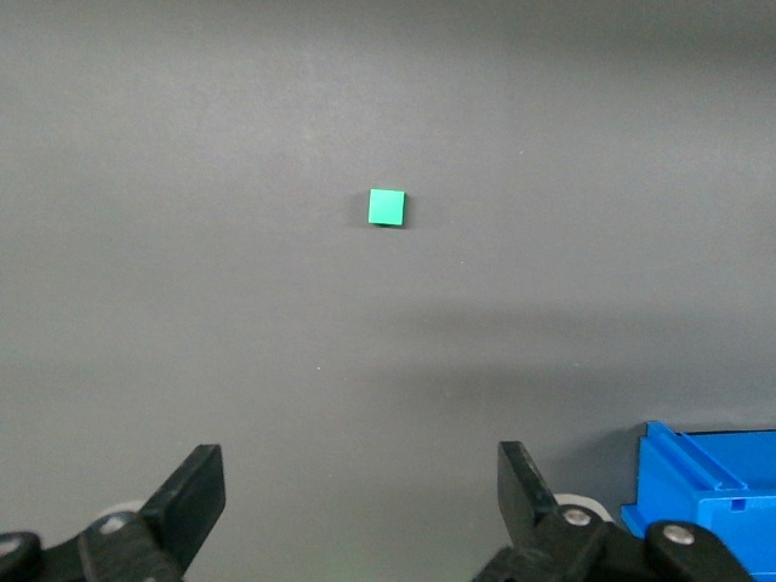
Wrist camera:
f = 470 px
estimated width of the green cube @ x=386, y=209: 4 cm.
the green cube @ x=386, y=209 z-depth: 50 cm.
